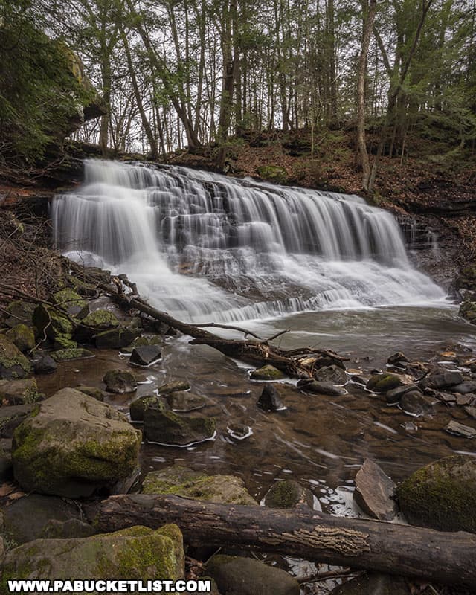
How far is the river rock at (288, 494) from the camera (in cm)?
269.3
